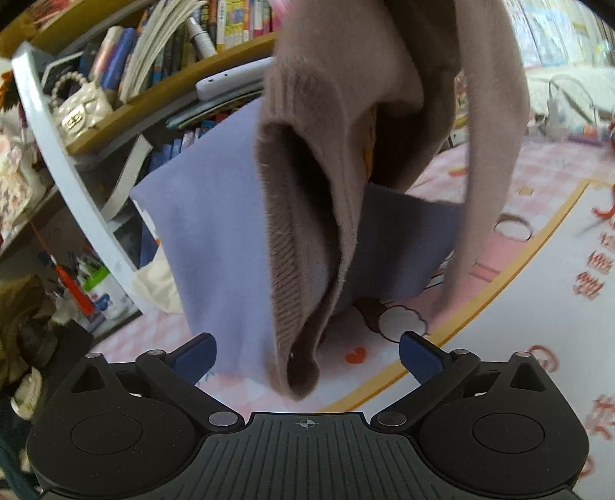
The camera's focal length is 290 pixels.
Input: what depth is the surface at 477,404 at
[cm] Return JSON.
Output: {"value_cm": 5.8}
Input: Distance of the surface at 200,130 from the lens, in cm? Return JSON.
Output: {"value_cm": 46.0}
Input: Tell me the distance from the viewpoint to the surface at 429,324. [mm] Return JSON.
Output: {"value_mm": 196}
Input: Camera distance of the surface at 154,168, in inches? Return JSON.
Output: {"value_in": 18.2}
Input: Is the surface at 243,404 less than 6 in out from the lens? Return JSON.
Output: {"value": false}
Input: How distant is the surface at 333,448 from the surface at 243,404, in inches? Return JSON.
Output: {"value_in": 7.1}
